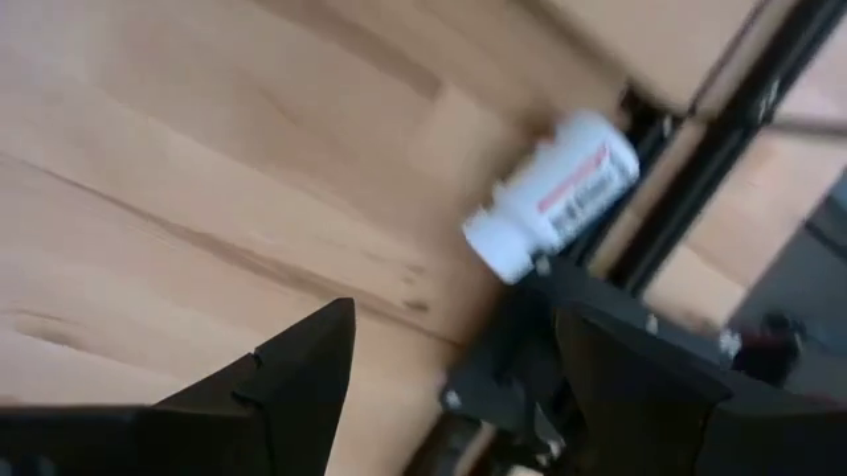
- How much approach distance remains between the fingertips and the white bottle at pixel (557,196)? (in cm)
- 12.0 cm.
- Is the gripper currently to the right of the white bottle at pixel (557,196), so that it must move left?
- No.
